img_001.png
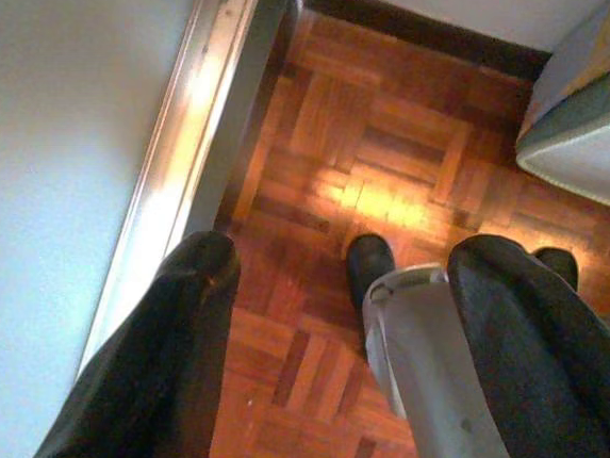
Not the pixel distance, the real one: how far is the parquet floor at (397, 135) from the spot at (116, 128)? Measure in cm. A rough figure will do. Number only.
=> 38
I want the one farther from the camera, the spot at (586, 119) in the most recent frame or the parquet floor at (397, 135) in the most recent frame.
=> parquet floor at (397, 135) in the most recent frame
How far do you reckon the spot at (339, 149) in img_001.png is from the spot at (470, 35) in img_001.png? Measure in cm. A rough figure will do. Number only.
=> 23
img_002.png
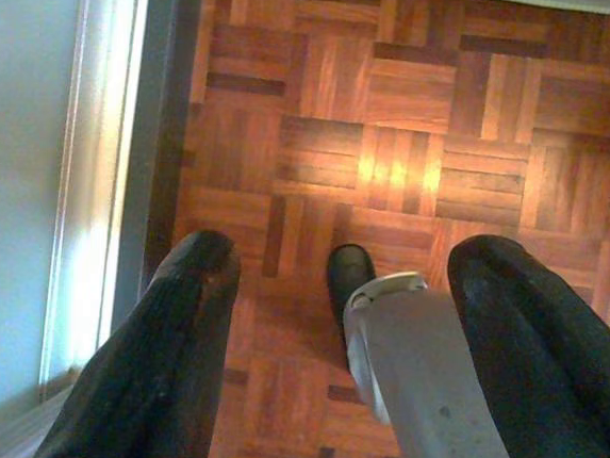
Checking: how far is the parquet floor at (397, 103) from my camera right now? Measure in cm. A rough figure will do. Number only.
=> 63
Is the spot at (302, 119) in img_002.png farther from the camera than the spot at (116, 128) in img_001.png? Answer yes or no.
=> yes
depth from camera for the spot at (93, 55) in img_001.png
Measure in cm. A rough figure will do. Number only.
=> 36
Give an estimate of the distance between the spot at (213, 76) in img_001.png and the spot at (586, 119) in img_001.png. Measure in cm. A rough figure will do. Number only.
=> 42
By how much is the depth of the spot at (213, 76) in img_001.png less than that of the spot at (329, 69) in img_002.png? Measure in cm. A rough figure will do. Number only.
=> 9
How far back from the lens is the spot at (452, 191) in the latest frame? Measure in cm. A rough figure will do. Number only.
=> 63
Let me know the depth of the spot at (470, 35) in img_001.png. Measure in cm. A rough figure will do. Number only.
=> 57
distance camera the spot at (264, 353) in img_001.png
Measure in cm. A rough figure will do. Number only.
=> 65
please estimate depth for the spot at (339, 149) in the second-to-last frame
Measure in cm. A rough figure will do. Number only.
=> 64
